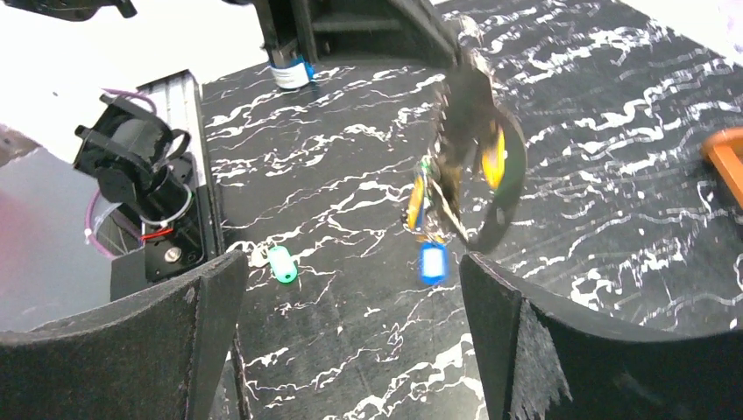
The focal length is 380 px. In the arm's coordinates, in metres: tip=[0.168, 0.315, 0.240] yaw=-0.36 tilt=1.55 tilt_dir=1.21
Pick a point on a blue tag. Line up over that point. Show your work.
Blue tag: at (435, 267)
Going straight down, the gripper lands at: (401, 396)
Error right in the picture ≈ 0.040 m
Error up in the picture ≈ 0.097 m
Picture right, in the arm's axes = (cos(yaw), sin(yaw)) = (cos(-0.36), sin(-0.36)) = (0.936, -0.352)
Picture up, in the arm's axes = (-sin(yaw), cos(yaw)) = (0.352, 0.936)
Move = error right * picture right + error up * picture up = 0.040 * (0.936, -0.352) + 0.097 * (0.352, 0.936) = (0.072, 0.077) m
New position = tip + move = (0.168, 0.315) + (0.072, 0.077) = (0.240, 0.392) m
Length of the move = sqrt(0.072^2 + 0.077^2) = 0.105 m
Lined up already (within 0.02 m)? 0.105 >= 0.02, so no
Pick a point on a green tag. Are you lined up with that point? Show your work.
Green tag: at (279, 257)
Going straight down, the gripper lands at: (401, 396)
Error right in the picture ≈ -0.123 m
Error up in the picture ≈ 0.145 m
Picture right, in the arm's axes = (cos(yaw), sin(yaw)) = (cos(-0.36), sin(-0.36)) = (0.936, -0.352)
Picture up, in the arm's axes = (-sin(yaw), cos(yaw)) = (0.352, 0.936)
Move = error right * picture right + error up * picture up = -0.123 * (0.936, -0.352) + 0.145 * (0.352, 0.936) = (-0.064, 0.179) m
New position = tip + move = (0.168, 0.315) + (-0.064, 0.179) = (0.104, 0.494) m
Length of the move = sqrt((-0.064)^2 + 0.179^2) = 0.190 m
Lined up (within 0.02 m)? 0.190 >= 0.02, so no
